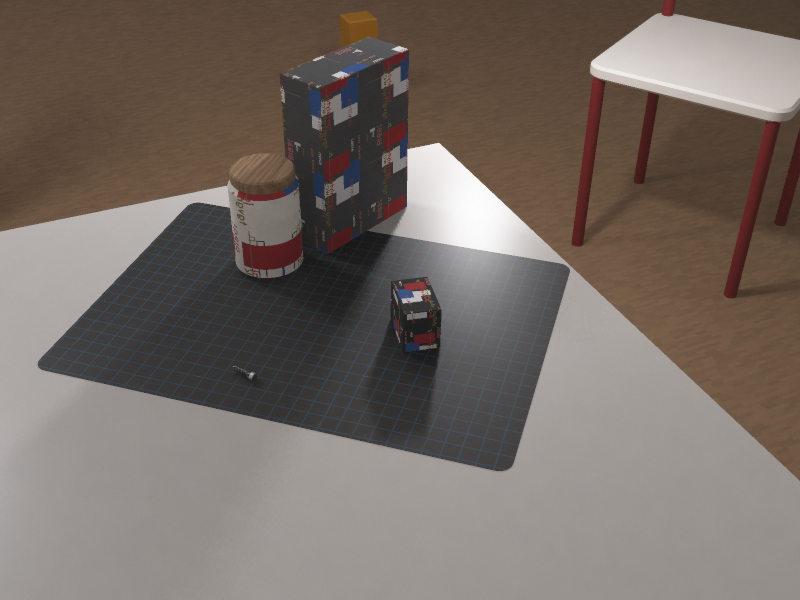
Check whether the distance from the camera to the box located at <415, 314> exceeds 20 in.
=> yes
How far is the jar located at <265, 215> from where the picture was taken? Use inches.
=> around 42.5 in
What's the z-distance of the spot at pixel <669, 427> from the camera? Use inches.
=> around 36.9 in
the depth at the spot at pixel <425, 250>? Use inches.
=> around 46.8 in
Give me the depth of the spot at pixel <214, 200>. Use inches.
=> around 50.5 in
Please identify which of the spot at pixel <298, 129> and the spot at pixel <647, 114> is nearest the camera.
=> the spot at pixel <298, 129>
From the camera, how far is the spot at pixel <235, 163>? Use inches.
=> around 43.1 in
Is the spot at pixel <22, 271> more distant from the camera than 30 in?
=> yes
